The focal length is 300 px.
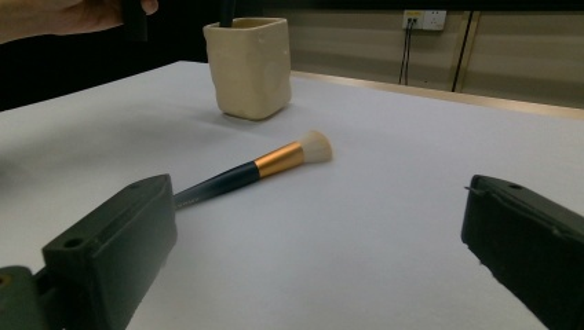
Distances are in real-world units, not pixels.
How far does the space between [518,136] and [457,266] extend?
198 millimetres

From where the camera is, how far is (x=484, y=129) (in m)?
0.318

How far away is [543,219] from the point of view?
65 millimetres

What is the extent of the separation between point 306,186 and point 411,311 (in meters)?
0.126

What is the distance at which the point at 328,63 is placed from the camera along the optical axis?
1634 millimetres

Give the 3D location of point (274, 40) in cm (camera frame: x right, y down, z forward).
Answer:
(-1.9, -14.2, 34.1)

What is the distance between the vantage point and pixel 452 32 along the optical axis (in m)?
1.263

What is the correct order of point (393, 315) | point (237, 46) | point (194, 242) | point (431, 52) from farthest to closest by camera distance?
point (431, 52) → point (237, 46) → point (194, 242) → point (393, 315)

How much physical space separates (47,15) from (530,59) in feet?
4.924

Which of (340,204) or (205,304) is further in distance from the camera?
(340,204)

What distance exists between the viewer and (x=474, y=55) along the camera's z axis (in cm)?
127.0

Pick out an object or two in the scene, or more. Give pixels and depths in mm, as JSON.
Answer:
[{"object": "small brush", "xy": [266, 168], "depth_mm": 263}, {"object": "cup", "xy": [251, 65], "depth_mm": 330}]

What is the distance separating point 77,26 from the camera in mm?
290

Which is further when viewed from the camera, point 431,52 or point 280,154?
point 431,52

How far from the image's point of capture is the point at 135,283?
0.069 metres

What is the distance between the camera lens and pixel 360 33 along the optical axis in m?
1.463

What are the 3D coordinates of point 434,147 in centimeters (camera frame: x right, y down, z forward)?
(14.1, -1.7, 29.5)

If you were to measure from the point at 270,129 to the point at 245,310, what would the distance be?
0.223 meters
